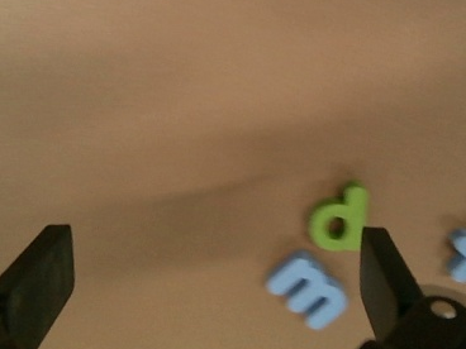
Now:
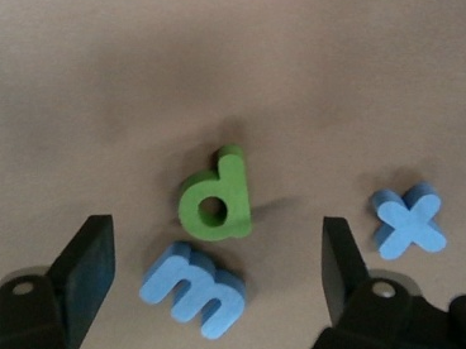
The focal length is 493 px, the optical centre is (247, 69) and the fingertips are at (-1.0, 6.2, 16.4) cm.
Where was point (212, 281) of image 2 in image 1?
[324, 282]
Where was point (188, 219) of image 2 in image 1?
[315, 232]
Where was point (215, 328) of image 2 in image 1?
[320, 320]
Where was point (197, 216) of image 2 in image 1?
[322, 230]
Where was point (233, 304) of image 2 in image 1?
[337, 302]
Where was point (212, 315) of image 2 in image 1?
[319, 310]
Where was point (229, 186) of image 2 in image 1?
[351, 210]
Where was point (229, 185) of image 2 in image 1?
[351, 209]
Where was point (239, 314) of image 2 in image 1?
[340, 311]
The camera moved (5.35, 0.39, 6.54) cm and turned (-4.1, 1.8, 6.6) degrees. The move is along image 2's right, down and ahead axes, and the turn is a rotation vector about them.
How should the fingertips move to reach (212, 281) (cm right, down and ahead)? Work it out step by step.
In image 1: (324, 282)
Lens distortion: small
Corrected for the turn = (324, 282) rotated by (4.1, -1.8, -6.6) degrees = (328, 232)
Parallax in x = 328 - 212 = 116 px
Pixels from centre = 328 - 247 = 81 px
Depth = (focal length * move right - pixels from centre * move ahead) / parallax = (493 * 5.35 - 81 * 6.54) / 116 = (2637.55 - 529.74) / 116 = 2107.81 / 116 = 18.2 cm
Right of the camera = (x - centre x) * depth / focal length = (212 - 247) * 18.2 / 493 = -1.3 cm
Down from the camera = (y - centre y) * depth / focal length = (281 - 69) * 18.2 / 493 = 7.8 cm
From the fingertips = (right, down, depth) - fingertips = (-1.3, 7.8, 18.2) - (-1.0, 6.2, 16.4) = (-0.3, 1.6, 1.8) cm
Is that point where the fingertips would close? no
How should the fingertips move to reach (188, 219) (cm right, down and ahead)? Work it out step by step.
In image 1: (315, 232)
Lens distortion: small
Corrected for the turn = (315, 232) rotated by (4.1, -1.8, -6.6) degrees = (314, 185)
Parallax in x = 314 - 188 = 126 px
Pixels from centre = 314 - 247 = 67 px
Depth = (focal length * move right - pixels from centre * move ahead) / parallax = (493 * 5.35 - 67 * 6.54) / 126 = (2637.55 - 438.18) / 126 = 2199.37 / 126 = 17.5 cm
Right of the camera = (x - centre x) * depth / focal length = (188 - 247) * 17.5 / 493 = -2.1 cm
Down from the camera = (y - centre y) * depth / focal length = (219 - 69) * 17.5 / 493 = 5.3 cm
From the fingertips = (right, down, depth) - fingertips = (-2.1, 5.3, 17.5) - (-1.0, 6.2, 16.4) = (-1.1, -0.9, 1.1) cm
Is that point where the fingertips would close? maybe
